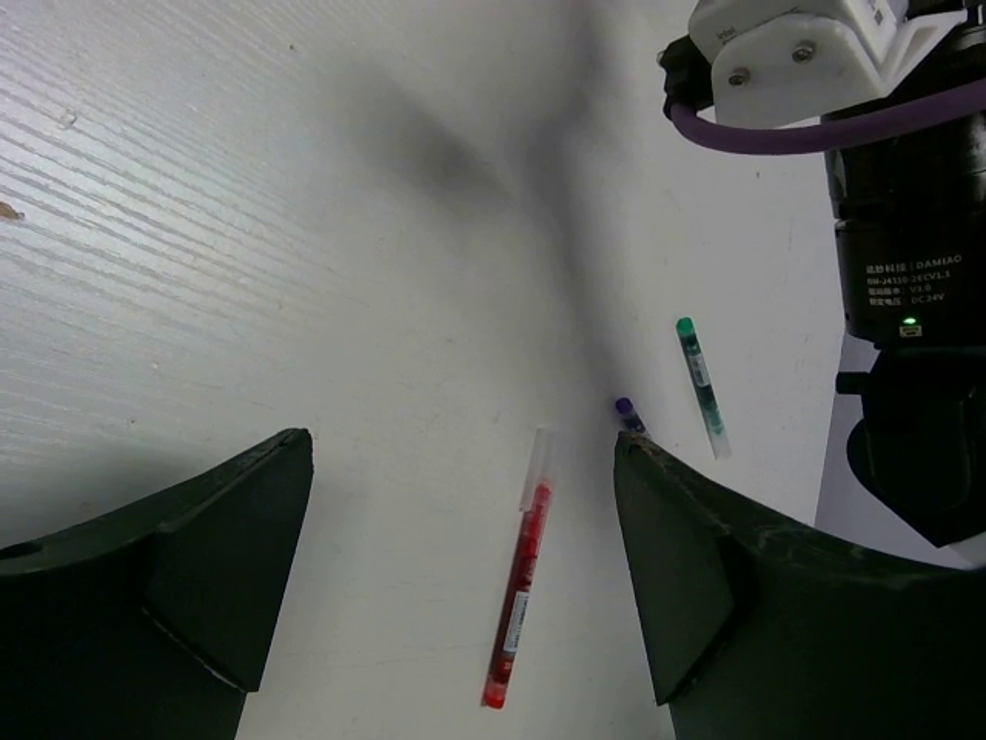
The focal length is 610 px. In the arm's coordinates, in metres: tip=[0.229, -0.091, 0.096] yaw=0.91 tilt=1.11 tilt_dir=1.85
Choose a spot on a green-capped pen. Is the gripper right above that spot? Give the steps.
Green-capped pen: pixel (701, 383)
Where the gripper would land: (273, 411)
Error right in the image ≈ 0.338 m
Error up in the image ≈ -0.012 m (measured in the arm's xy plane; from this camera angle, the point appears above the landing spot)
Image right, in the arm's axes = (cos(yaw), sin(yaw)) = (cos(0.91), sin(0.91)) = (0.614, 0.790)
Image up, in the arm's axes = (-sin(yaw), cos(yaw)) = (-0.790, 0.614)
Move = error right · image right + error up · image up = 0.338 · (0.614, 0.790) + (-0.012) · (-0.790, 0.614) = (0.217, 0.260) m
Goal = tip + move = (0.229, -0.091) + (0.217, 0.260) = (0.446, 0.169) m
Distance to move = √(0.217² + 0.260²) = 0.339 m
Lined up (within 0.02 m)? 0.339 ≥ 0.02, so no
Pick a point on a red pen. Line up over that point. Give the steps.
Red pen: pixel (521, 594)
Where the gripper would land: (273, 411)
Error right in the image ≈ 0.130 m
Error up in the image ≈ -0.105 m
Image right, in the arm's axes = (cos(yaw), sin(yaw)) = (cos(0.91), sin(0.91)) = (0.614, 0.790)
Image up, in the arm's axes = (-sin(yaw), cos(yaw)) = (-0.790, 0.614)
Move = error right · image right + error up · image up = 0.130 · (0.614, 0.790) + (-0.105) · (-0.790, 0.614) = (0.163, 0.038) m
Goal = tip + move = (0.229, -0.091) + (0.163, 0.038) = (0.392, -0.053) m
Distance to move = √(0.163² + 0.038²) = 0.167 m
Lined up before the move (within 0.02 m)? 0.167 ≥ 0.02, so no
